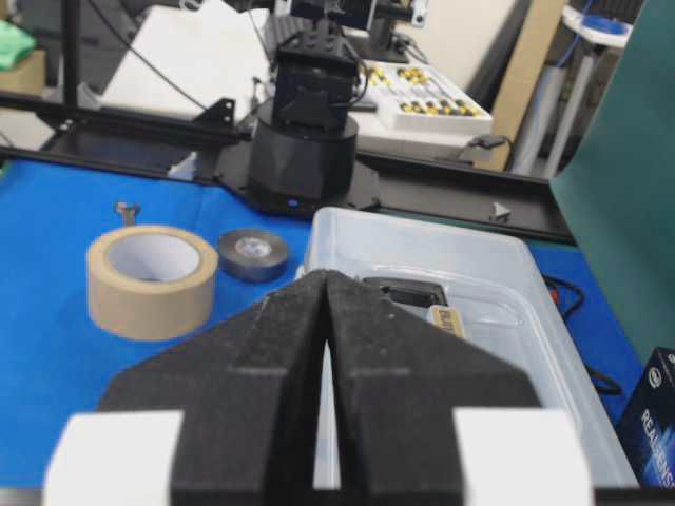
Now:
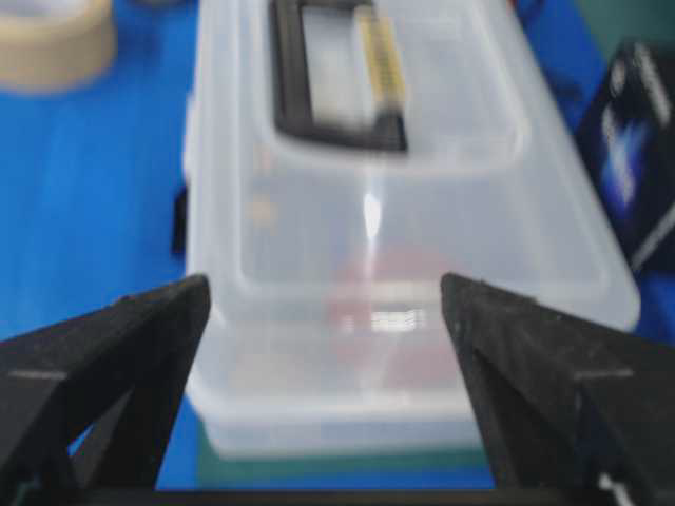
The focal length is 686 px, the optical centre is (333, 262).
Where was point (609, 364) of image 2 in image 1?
on the gripper
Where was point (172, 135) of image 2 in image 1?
hidden
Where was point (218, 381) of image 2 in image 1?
out of view
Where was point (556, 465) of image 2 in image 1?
on the gripper
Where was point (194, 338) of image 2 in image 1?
on the gripper
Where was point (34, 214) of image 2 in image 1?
hidden
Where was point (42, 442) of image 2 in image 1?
on the gripper
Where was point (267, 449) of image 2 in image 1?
out of view
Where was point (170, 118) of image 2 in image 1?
hidden
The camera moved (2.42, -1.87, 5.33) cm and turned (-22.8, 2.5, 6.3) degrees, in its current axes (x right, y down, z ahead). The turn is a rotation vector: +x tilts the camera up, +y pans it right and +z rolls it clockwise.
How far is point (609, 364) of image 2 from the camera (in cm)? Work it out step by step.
Same point in image 1: it moves with the camera, so can't triangulate
Depth: about 9.3 cm
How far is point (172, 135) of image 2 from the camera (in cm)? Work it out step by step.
Same point in image 1: hidden, so can't triangulate
Depth: about 49.1 cm
